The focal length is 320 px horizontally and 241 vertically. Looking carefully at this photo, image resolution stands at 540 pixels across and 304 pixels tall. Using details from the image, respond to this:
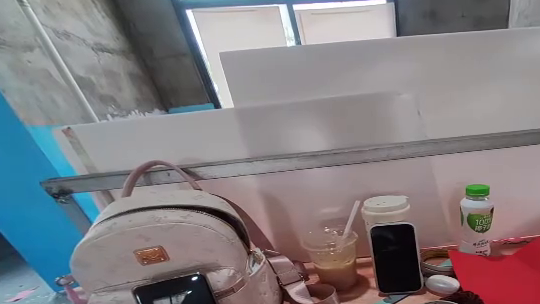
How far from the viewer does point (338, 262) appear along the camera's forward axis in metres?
0.47

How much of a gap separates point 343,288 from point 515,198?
459 millimetres

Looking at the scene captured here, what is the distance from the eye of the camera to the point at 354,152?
533 mm

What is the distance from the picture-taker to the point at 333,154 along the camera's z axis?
0.54 m

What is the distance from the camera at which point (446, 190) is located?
56.9 centimetres

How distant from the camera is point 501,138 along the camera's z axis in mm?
481

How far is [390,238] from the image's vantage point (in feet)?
2.49

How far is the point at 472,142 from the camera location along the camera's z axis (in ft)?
1.57

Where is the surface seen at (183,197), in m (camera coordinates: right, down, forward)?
(-0.121, 0.090, 0.511)

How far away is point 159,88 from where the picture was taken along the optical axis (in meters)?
3.98

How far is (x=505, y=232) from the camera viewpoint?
0.55 metres

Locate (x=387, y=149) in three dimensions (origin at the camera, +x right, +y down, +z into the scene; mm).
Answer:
(188, -12, 517)

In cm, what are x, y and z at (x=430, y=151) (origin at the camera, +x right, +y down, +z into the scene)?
(25.3, -1.2, 48.8)
